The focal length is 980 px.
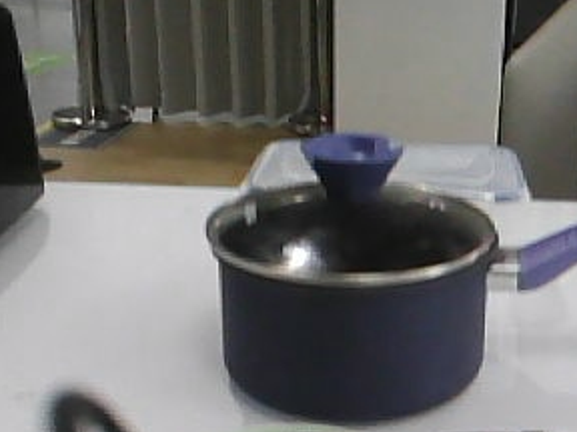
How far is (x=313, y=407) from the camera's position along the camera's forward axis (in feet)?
1.777

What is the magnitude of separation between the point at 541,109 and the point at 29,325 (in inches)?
42.26

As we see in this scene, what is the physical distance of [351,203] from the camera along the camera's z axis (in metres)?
0.583

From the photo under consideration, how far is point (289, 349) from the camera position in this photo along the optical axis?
53.3 centimetres

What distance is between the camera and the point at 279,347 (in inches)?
21.11

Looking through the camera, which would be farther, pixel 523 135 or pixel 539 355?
pixel 523 135

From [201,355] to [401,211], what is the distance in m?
0.158

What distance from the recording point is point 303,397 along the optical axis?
54.2 cm

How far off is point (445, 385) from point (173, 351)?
0.182 metres

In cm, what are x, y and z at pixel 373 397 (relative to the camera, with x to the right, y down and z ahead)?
(4.6, 9.9, 53.4)

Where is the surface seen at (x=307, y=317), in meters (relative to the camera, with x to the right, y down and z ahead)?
(0.010, 0.053, 0.520)

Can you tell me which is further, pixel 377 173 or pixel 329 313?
pixel 377 173

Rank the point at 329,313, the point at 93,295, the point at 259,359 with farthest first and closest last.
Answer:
1. the point at 93,295
2. the point at 259,359
3. the point at 329,313

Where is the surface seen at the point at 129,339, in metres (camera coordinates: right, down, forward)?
(-0.102, 0.080, 0.653)

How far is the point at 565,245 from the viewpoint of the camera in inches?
21.96

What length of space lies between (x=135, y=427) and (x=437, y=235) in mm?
200

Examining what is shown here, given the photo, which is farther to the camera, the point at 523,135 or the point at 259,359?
the point at 523,135

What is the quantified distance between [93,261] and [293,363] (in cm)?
29.3

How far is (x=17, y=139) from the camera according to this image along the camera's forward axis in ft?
2.735

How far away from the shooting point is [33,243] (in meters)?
0.818

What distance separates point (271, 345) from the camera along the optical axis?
21.25 inches

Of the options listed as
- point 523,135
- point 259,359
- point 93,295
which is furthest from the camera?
point 523,135

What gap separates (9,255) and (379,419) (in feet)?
1.236
